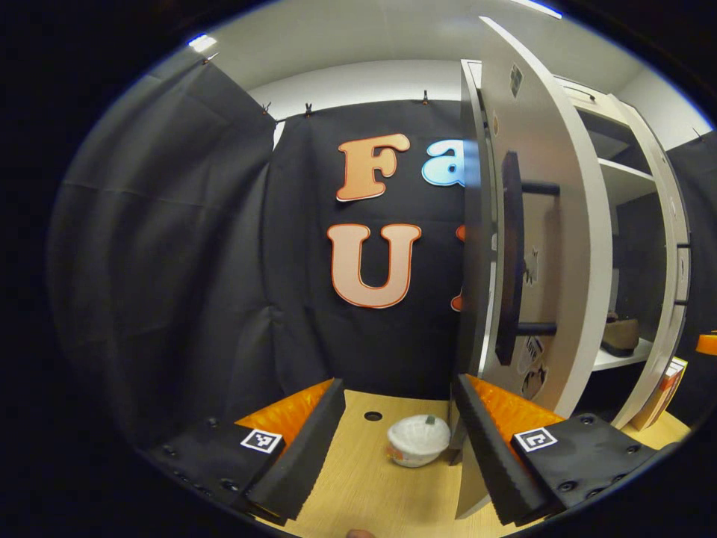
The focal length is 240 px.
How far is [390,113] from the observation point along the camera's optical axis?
0.778 meters

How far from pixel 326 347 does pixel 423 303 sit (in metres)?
0.390

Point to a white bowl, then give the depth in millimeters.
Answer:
[417, 440], 359 millimeters

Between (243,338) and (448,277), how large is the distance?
0.717 m

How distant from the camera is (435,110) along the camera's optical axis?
731mm

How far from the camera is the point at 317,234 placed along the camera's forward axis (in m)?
0.820

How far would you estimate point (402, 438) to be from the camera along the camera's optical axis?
369mm

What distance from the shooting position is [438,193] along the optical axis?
27.38 inches

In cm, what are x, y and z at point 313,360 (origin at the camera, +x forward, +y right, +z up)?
(79.3, -17.3, -36.8)

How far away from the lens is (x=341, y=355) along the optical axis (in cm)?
79.7

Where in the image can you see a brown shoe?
[620,336]

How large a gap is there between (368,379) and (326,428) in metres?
0.760

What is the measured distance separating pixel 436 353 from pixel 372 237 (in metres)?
0.475

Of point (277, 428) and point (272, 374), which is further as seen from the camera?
point (272, 374)

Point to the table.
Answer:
[371, 486]

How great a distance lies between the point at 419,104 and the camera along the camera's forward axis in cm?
75.0

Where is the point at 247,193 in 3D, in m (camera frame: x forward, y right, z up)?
(0.792, -0.427, 0.313)

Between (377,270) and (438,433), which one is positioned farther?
(377,270)

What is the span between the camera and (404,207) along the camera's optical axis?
730mm

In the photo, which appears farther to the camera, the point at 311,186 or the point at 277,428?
the point at 311,186
